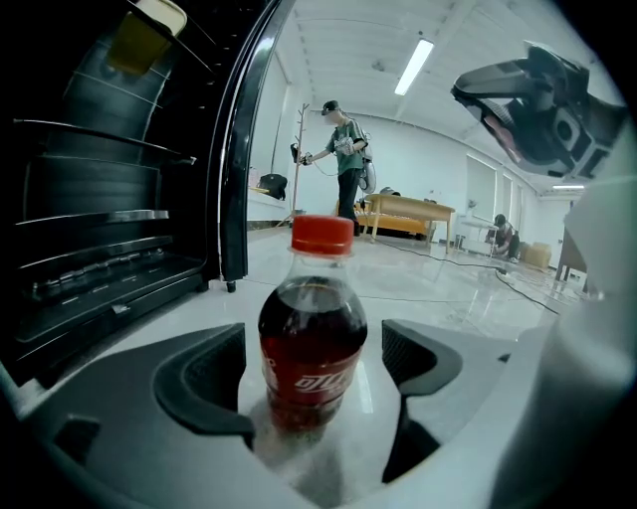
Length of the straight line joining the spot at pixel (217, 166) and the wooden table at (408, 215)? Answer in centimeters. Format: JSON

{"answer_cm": 153.3}

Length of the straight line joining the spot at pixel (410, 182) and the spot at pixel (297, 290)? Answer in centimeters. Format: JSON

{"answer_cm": 379.9}

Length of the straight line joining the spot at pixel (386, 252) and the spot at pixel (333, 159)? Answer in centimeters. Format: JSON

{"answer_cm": 278.9}

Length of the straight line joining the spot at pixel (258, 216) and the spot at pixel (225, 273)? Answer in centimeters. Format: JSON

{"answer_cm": 134.0}

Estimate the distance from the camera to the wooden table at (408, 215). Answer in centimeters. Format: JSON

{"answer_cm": 130.0}

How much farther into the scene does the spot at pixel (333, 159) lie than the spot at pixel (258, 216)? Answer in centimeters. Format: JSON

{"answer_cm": 144.7}

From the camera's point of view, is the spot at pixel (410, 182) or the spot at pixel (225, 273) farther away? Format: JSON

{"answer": "spot at pixel (410, 182)"}

